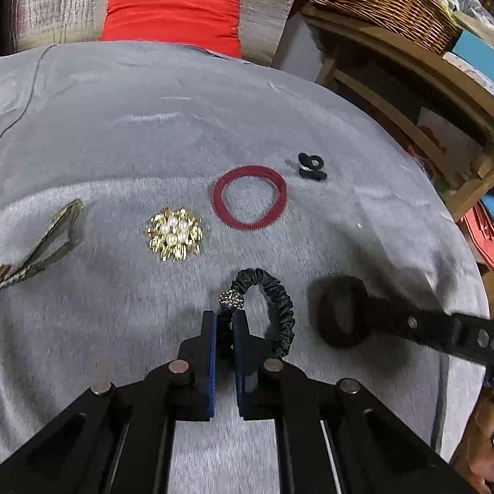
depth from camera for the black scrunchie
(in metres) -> 0.141 m.
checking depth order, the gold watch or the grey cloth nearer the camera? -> That would be the gold watch.
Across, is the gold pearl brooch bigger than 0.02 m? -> yes
